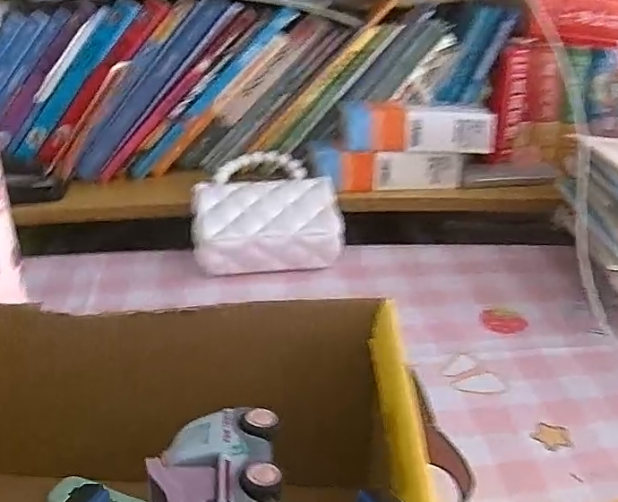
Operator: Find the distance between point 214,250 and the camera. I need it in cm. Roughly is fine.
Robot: 55
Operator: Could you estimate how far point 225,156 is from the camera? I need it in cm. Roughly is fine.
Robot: 69
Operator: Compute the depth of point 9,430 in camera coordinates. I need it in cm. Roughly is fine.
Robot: 33
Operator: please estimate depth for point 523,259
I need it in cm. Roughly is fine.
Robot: 62
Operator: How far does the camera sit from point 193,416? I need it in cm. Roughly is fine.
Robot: 33
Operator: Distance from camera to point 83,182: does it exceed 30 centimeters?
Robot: Yes.
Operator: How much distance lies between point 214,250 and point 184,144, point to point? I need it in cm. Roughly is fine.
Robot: 18
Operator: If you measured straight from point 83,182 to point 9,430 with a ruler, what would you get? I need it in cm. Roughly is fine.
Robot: 40
